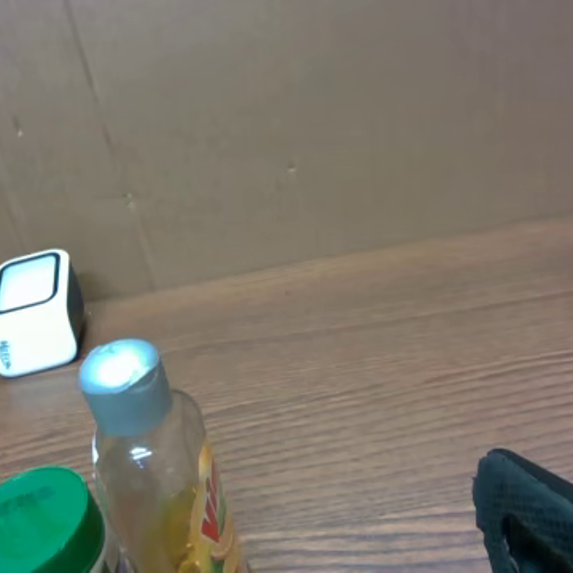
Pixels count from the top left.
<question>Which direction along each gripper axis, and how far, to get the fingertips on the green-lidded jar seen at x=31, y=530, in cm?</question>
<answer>Left: 9.1 cm, down: 12.8 cm and forward: 9.3 cm.</answer>
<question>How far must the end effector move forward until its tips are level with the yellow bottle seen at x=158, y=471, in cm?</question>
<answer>7.5 cm.</answer>
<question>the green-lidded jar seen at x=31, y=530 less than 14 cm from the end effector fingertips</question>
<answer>No.</answer>
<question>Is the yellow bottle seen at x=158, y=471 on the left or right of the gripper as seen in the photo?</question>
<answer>Left.</answer>
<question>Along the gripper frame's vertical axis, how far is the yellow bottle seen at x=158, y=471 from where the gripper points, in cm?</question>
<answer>Down: 7.3 cm.</answer>
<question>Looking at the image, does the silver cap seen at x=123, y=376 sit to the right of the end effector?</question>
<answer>No.</answer>
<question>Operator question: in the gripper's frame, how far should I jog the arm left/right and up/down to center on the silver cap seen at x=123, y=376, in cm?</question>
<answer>Left: 3.8 cm and down: 3.5 cm.</answer>
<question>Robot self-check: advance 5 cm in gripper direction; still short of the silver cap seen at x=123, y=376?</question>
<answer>Yes.</answer>
